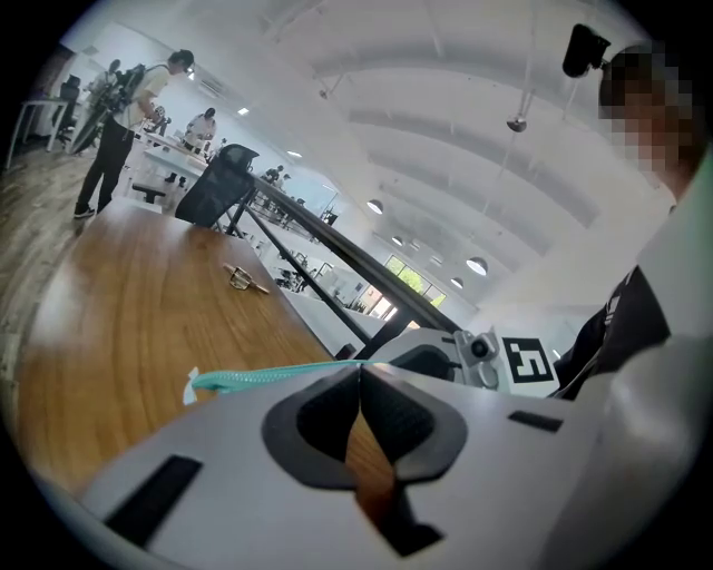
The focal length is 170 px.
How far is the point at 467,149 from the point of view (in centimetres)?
213.0

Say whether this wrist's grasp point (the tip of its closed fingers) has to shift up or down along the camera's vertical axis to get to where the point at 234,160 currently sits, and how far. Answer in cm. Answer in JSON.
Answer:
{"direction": "up", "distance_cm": 78.5}

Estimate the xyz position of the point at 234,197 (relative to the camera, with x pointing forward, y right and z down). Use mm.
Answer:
(759, -684, -473)

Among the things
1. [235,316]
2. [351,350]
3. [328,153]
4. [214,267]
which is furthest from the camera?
[328,153]

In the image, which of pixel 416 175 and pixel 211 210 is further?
pixel 416 175

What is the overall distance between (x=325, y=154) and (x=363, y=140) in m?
1.160

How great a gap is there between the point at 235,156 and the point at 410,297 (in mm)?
1237

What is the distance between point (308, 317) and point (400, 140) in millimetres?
4190

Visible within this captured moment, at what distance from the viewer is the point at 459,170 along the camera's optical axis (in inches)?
109.81

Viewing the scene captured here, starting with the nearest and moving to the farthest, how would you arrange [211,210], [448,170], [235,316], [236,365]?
[236,365]
[235,316]
[211,210]
[448,170]

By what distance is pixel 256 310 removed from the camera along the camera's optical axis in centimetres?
40.7

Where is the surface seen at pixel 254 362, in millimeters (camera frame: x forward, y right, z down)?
(278, -198, 157)

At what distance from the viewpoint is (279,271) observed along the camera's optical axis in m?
5.427

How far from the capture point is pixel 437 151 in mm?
2753

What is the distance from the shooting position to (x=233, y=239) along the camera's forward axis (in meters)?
0.638

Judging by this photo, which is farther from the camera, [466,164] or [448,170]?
[448,170]

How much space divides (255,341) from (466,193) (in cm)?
453.4

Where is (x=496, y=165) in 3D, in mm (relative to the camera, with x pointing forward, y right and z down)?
(2031, 2417, -2021)

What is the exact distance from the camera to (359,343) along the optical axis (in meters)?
2.253

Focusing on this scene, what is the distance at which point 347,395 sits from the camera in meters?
0.086

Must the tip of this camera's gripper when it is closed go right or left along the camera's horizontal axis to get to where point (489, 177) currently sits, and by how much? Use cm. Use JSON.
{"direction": "right", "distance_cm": 251.7}

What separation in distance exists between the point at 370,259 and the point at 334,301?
21.2 centimetres

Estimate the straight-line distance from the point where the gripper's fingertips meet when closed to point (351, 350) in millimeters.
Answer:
2171

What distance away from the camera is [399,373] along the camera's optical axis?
0.086 m

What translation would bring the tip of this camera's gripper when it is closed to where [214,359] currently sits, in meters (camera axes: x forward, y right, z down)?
(0.113, -0.253, 0.081)

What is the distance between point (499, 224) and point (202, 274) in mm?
4779

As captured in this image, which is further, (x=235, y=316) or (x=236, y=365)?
(x=235, y=316)
